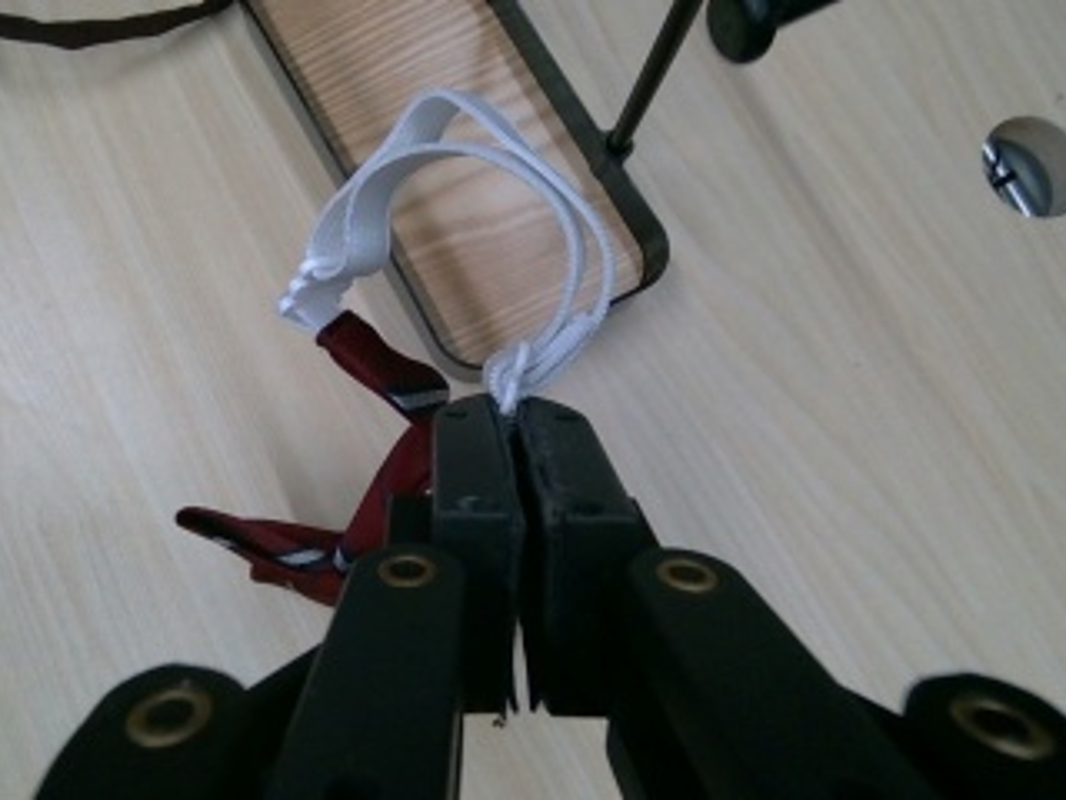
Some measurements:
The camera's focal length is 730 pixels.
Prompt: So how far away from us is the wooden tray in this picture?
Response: About 29.2 cm.

